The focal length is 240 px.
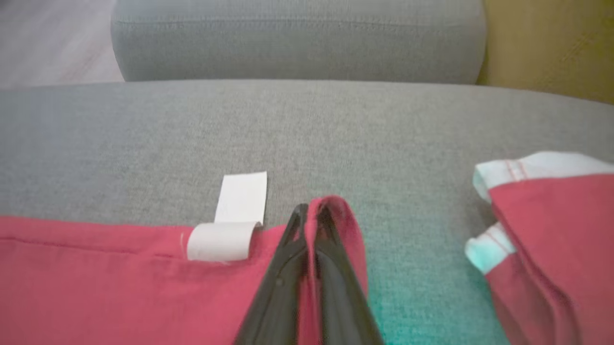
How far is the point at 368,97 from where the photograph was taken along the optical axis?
17.6 centimetres

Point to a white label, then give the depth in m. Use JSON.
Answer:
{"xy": [240, 196], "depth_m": 0.127}

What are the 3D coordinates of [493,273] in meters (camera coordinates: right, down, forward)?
(0.072, 0.032, 0.089)

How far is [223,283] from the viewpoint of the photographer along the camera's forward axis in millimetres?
103

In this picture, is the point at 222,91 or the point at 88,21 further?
the point at 88,21

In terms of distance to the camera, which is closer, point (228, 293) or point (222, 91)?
point (228, 293)

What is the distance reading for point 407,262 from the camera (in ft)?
0.356

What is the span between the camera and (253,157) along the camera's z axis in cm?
14.2

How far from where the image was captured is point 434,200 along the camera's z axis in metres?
0.124

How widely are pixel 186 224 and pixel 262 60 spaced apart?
0.268 metres

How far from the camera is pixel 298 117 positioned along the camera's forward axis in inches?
6.35

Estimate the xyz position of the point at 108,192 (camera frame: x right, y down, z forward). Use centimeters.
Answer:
(-11.3, 0.1, 13.1)

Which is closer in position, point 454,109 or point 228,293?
point 228,293

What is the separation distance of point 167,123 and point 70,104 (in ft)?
0.324

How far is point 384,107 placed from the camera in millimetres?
168

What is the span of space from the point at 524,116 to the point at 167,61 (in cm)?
40.6

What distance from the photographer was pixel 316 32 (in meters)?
0.285

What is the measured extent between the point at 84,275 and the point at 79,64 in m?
1.125
